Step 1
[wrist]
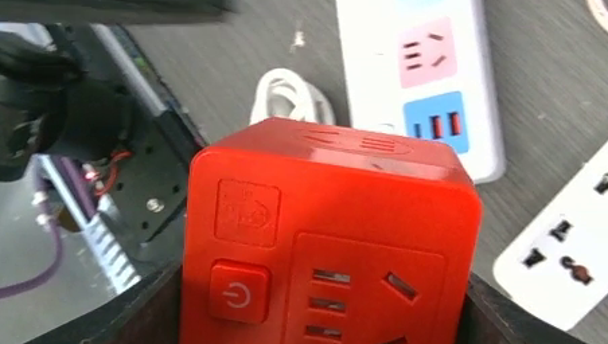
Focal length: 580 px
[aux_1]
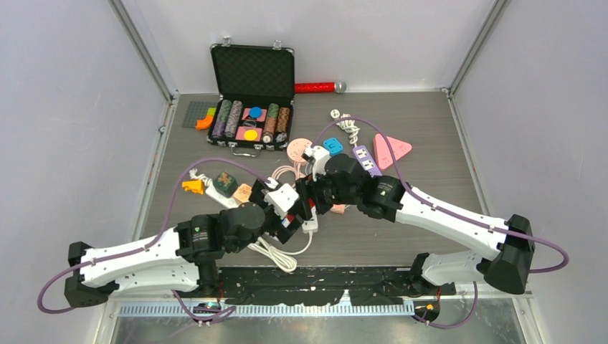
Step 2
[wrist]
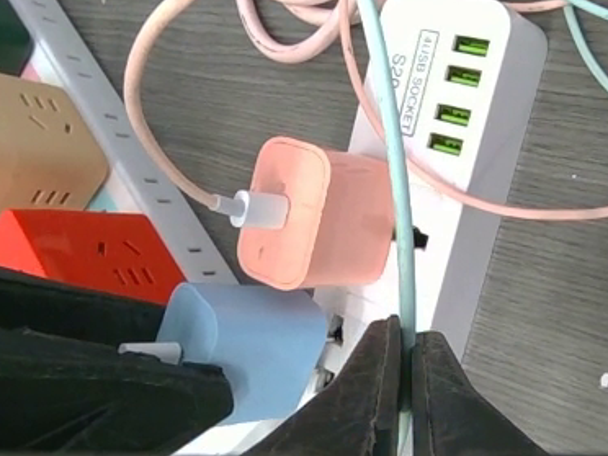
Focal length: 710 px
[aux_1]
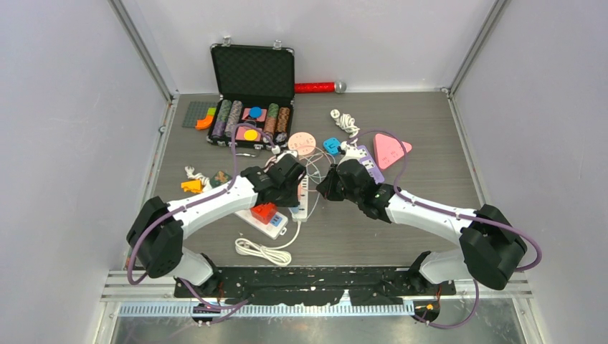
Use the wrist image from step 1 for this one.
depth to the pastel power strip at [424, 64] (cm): 32.0
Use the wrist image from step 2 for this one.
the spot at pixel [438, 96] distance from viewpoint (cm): 22.3
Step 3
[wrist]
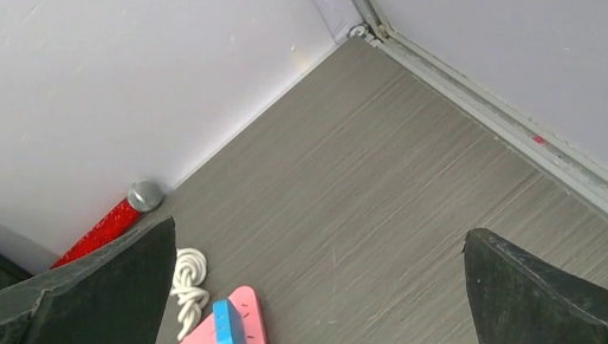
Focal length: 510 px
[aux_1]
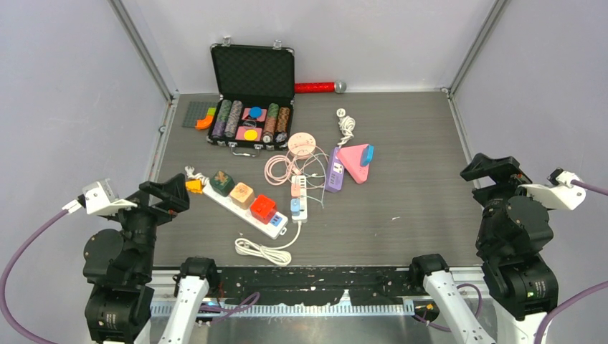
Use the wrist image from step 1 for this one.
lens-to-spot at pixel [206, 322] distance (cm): 12.2
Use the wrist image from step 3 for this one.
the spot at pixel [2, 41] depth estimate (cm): 65.8
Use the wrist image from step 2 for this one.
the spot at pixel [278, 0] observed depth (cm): 29.5
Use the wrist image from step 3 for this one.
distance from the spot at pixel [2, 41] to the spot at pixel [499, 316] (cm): 71.6
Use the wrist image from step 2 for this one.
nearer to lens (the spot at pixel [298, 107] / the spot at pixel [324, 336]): spot at pixel [324, 336]
